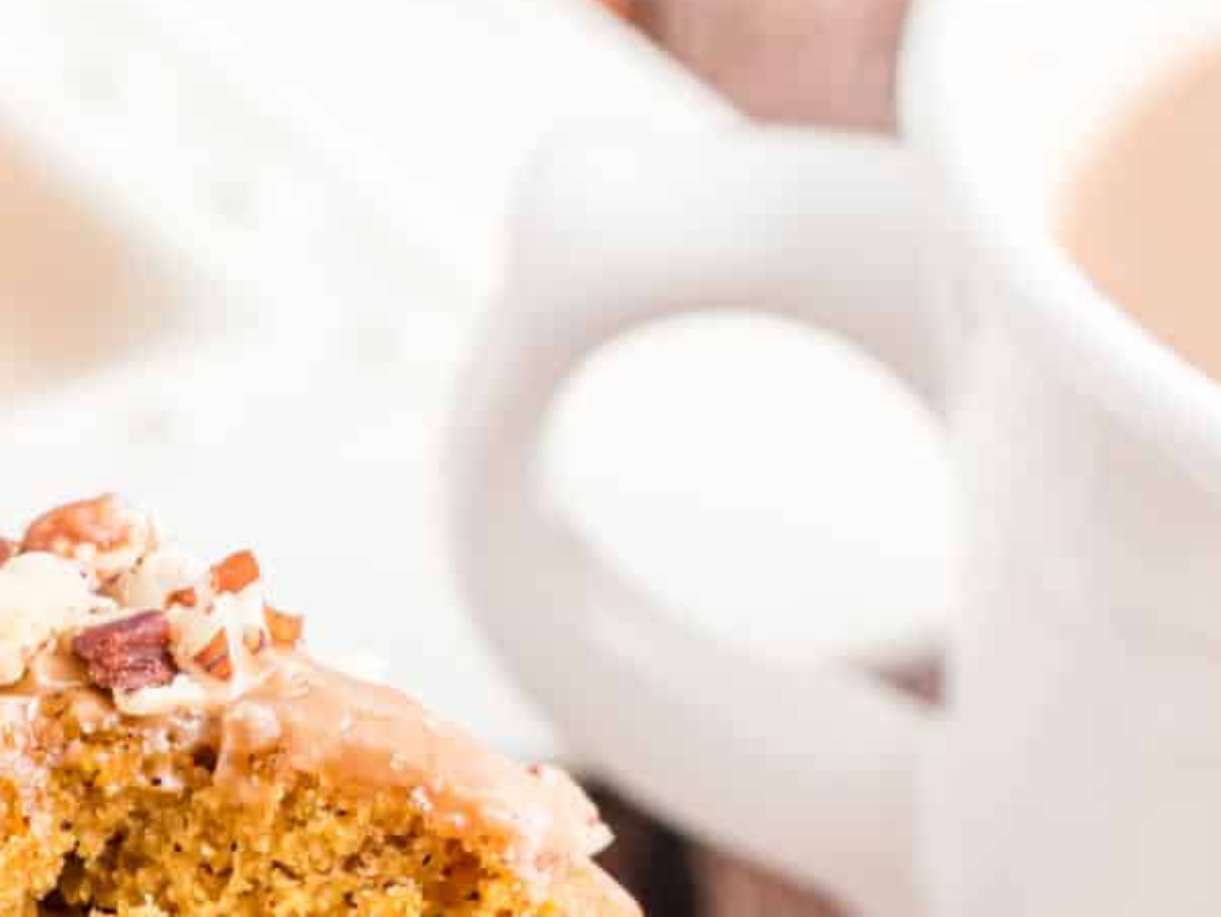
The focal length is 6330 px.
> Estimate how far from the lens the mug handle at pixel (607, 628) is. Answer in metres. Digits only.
0.334
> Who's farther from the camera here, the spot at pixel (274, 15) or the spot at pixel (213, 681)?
spot at pixel (274, 15)
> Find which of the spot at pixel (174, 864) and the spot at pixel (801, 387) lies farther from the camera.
spot at pixel (801, 387)
